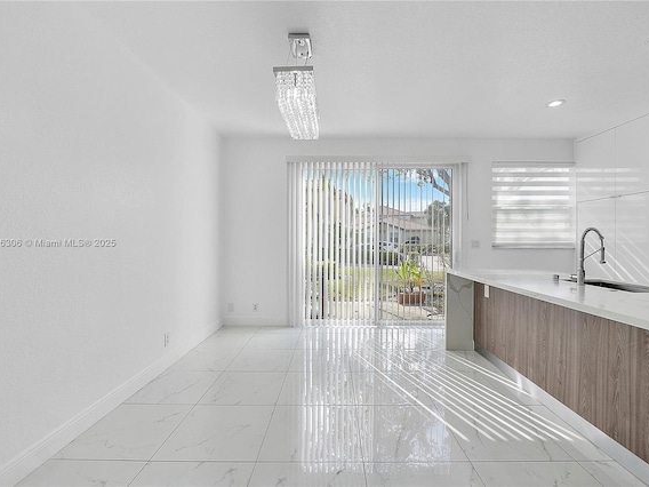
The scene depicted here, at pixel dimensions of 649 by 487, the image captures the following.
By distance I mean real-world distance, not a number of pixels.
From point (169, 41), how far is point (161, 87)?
0.84 metres

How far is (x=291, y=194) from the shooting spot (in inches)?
215

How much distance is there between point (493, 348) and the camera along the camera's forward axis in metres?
3.72

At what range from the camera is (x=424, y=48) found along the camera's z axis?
288cm

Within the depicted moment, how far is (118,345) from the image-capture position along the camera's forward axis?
2.87m

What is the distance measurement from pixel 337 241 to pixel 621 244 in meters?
3.34

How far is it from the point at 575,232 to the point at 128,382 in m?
5.46

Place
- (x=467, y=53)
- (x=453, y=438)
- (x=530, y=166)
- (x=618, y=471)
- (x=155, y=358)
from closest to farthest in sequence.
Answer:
(x=618, y=471), (x=453, y=438), (x=467, y=53), (x=155, y=358), (x=530, y=166)

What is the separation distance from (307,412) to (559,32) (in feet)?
10.0

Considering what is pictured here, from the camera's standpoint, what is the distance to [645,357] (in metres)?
1.81

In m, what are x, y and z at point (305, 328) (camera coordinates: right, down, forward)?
(-0.25, 1.14, 5.34)

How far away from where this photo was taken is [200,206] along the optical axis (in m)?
4.63

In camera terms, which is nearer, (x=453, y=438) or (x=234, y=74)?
(x=453, y=438)

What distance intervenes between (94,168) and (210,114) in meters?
2.11

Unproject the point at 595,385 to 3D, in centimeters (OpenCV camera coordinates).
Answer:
(151, 79, 218)

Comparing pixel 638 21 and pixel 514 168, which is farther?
pixel 514 168

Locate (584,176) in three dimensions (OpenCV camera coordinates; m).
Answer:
(3.37, -0.87, 5.09)

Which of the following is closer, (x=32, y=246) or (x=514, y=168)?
(x=32, y=246)

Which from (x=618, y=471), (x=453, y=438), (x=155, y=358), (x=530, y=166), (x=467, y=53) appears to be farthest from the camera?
(x=530, y=166)

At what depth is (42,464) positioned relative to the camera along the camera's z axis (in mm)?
2119

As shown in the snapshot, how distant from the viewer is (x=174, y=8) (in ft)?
7.97

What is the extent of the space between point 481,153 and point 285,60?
11.0 feet

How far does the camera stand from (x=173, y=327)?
3862mm
